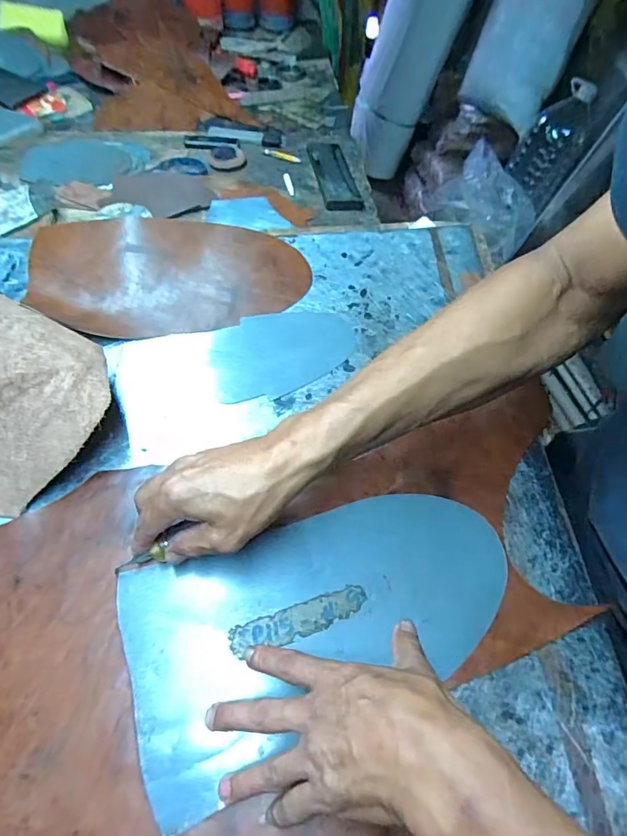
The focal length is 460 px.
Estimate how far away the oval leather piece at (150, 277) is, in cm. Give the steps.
Edge pixels: (28, 277), (313, 277)
Physical span ≈ 32.1 cm
Span in the image = 313 - 28 = 285 px
Distance = focal length × physical span / span in the image = 460 × 32.1 / 285 = 51.8 cm
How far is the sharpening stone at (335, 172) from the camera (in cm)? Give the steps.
Edge pixels: (322, 142), (346, 211)
Physical span ≈ 10.7 cm
Span in the image = √((346 - 322)² + (211 - 142)²) = 73 px
Distance = focal length × physical span / span in the image = 460 × 10.7 / 73 = 67.4 cm
